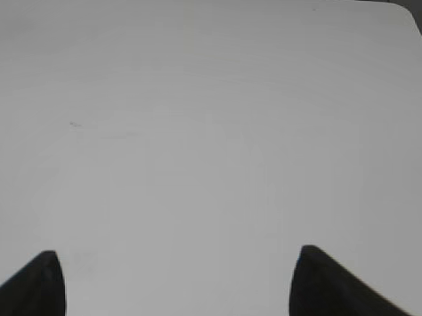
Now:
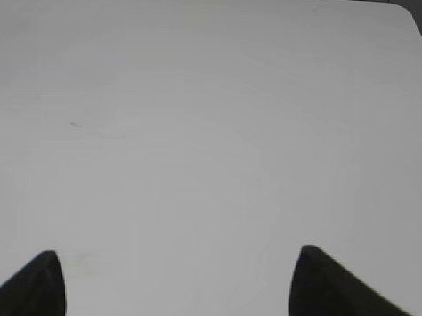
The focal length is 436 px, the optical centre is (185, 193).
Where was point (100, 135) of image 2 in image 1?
[100, 135]
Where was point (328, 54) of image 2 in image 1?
[328, 54]
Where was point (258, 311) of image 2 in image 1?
[259, 312]
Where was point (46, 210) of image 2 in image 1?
[46, 210]
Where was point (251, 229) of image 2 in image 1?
[251, 229]
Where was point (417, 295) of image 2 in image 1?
[417, 296]
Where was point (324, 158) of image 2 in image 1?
[324, 159]
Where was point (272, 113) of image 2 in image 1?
[273, 113]
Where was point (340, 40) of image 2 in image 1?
[340, 40]
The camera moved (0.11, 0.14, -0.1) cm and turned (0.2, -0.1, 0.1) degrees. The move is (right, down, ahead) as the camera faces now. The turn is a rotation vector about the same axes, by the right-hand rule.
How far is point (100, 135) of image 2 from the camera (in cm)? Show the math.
Match in image 1: (100, 135)
Lens distortion: small
With the camera's turn undone = (100, 135) rotated by (-0.2, 0.1, -0.1) degrees = (101, 137)
Parallax in y = 137 - 135 = 2 px, too small to triangulate
Depth: about 43.7 cm
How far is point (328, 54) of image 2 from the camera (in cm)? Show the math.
Match in image 1: (328, 54)
Lens distortion: small
With the camera's turn undone = (328, 54) rotated by (-0.2, 0.1, -0.1) degrees = (328, 55)
Parallax in y = 55 - 54 = 1 px, too small to triangulate
Depth: about 53.4 cm
